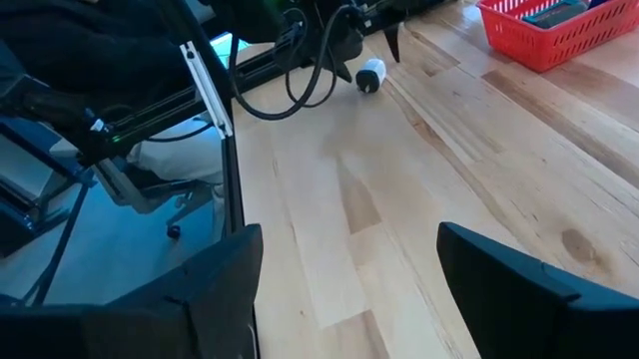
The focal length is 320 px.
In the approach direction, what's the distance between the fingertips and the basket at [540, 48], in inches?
10.2 in.
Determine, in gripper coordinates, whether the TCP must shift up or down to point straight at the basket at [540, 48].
Move the gripper up.
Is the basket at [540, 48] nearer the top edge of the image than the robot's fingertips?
Yes.
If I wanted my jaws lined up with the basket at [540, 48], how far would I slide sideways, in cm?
About 20.8 cm right, I think.
